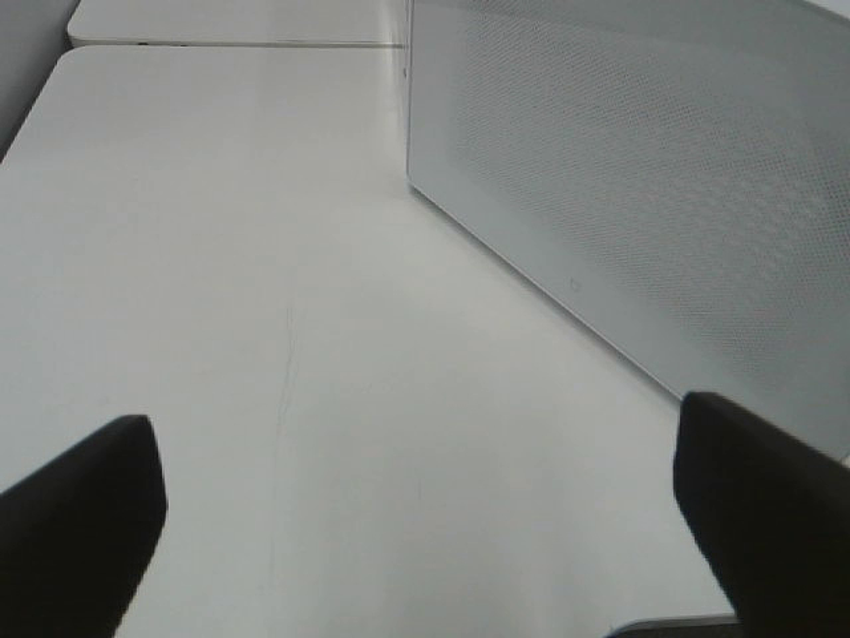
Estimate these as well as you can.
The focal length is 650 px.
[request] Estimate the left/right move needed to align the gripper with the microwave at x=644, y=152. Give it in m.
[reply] right: 0.121 metres
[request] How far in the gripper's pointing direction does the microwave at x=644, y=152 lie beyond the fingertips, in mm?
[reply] 248 millimetres
